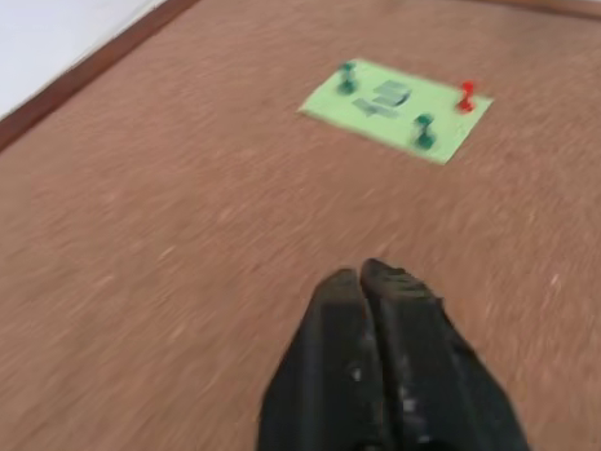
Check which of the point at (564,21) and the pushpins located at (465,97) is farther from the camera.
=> the point at (564,21)
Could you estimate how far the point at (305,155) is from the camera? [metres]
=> 0.211 m
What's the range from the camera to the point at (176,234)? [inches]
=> 7.4 in
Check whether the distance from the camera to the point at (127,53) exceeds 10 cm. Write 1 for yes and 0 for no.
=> 1
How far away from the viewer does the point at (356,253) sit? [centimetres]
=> 17.3 cm
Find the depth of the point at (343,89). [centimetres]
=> 24.1 cm
